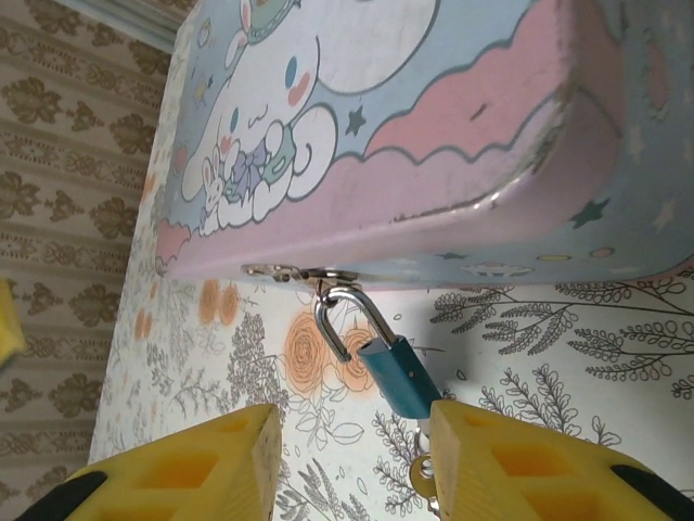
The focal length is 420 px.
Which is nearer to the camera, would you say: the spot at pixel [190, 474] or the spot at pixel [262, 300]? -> the spot at pixel [190, 474]
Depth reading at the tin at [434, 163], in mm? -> ~61 mm
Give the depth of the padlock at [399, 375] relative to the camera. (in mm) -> ~126 mm
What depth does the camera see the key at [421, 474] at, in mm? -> ~141 mm
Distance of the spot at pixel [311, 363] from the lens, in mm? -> ~205 mm
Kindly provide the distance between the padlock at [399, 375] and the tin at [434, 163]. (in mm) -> ~81 mm
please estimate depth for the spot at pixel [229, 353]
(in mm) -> ~280 mm
